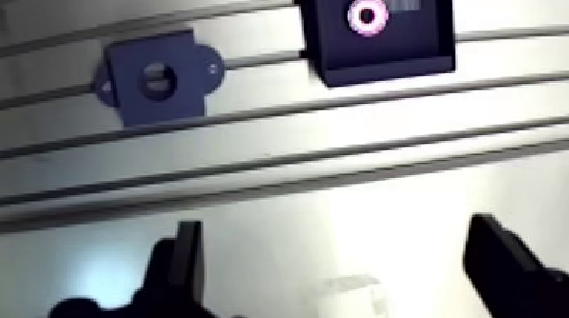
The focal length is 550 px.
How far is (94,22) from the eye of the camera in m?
0.457

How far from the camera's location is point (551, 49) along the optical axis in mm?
518

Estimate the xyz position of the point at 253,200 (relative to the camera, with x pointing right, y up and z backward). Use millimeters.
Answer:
(-30, -40, -528)

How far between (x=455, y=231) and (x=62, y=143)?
1.371 feet

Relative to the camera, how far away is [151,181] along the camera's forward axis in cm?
52.4

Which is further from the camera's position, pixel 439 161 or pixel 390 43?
pixel 439 161

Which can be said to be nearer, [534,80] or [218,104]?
[218,104]

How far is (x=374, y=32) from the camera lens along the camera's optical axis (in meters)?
0.477

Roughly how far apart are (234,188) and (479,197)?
0.262 m

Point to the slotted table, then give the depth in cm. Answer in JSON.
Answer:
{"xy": [208, 166], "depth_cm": 52.4}

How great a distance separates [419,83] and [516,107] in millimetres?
116

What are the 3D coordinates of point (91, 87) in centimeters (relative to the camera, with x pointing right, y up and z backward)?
(-17.8, 6.7, -48.5)

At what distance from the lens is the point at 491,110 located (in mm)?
536

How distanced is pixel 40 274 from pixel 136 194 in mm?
141

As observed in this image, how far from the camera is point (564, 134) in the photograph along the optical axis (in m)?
0.558

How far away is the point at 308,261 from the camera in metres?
0.561

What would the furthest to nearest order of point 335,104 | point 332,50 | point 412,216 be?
point 412,216 → point 335,104 → point 332,50

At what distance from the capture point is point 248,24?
47.7 cm
